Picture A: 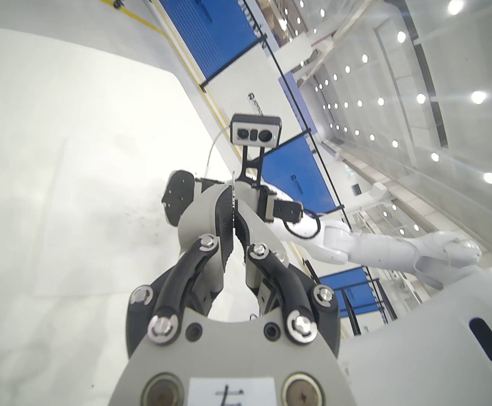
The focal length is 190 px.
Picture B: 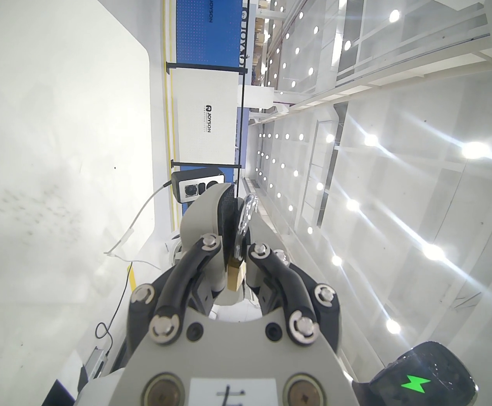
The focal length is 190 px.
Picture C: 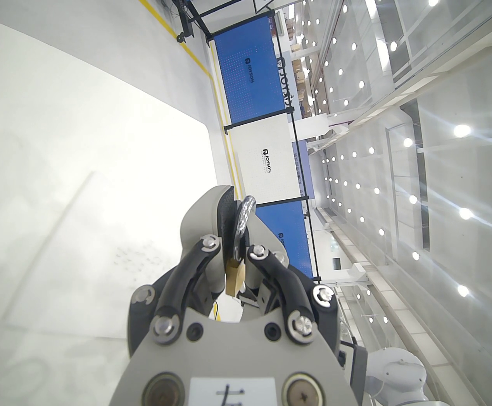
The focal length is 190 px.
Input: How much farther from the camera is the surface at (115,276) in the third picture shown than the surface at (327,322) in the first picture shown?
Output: 0.19 m
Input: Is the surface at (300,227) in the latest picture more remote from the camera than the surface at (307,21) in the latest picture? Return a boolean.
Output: False
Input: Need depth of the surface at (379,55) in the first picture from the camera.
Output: Approx. 4.50 m
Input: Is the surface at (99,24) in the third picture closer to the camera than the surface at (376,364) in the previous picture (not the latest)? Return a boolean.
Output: True
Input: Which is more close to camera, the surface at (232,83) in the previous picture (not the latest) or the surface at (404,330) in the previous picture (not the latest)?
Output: The surface at (232,83) in the previous picture (not the latest)
